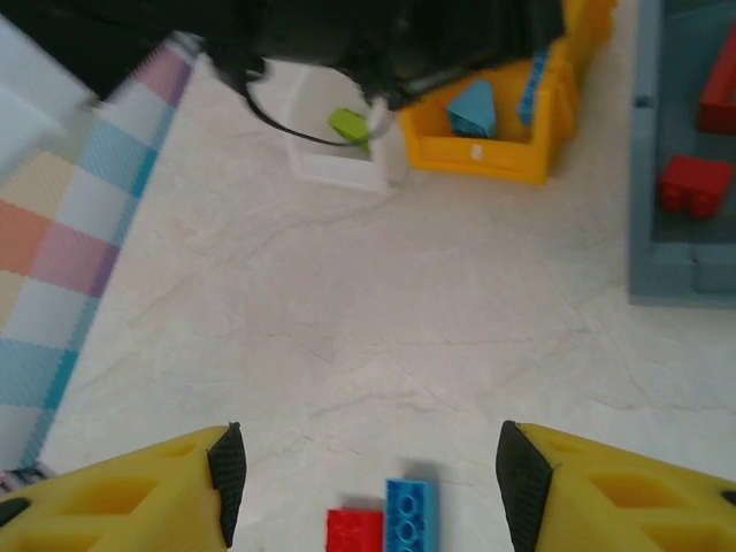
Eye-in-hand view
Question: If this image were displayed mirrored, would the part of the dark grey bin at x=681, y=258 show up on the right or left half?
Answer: Left.

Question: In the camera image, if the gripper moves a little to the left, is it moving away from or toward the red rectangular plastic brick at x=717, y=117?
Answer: Away from.

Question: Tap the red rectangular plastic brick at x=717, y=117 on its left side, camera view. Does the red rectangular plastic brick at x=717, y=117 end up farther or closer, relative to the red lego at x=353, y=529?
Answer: Farther.

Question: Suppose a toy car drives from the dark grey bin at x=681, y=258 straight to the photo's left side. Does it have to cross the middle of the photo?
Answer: Yes.

